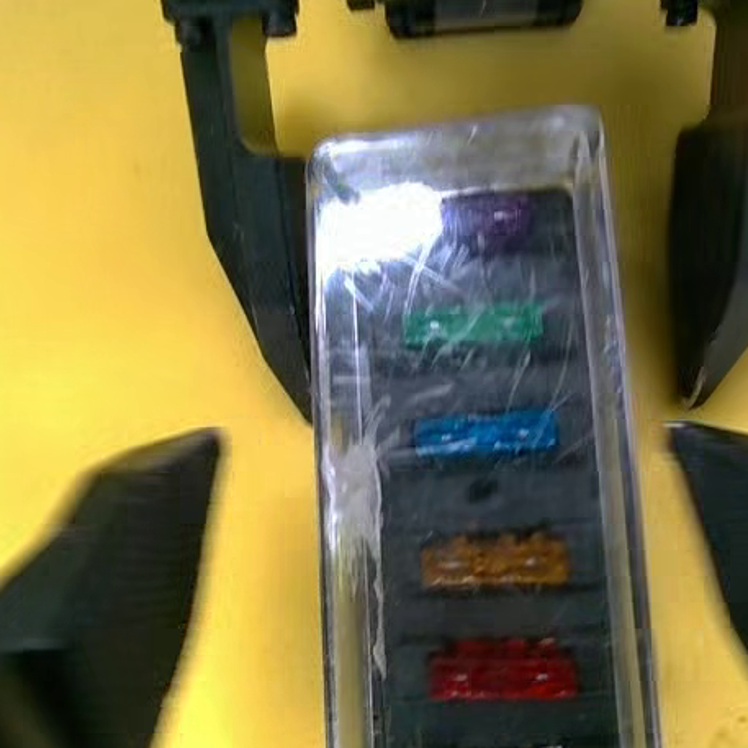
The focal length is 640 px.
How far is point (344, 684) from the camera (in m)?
0.094
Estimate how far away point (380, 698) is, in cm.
9.3
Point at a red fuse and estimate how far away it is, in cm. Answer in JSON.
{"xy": [518, 670], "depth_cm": 8.9}
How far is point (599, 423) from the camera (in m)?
0.099
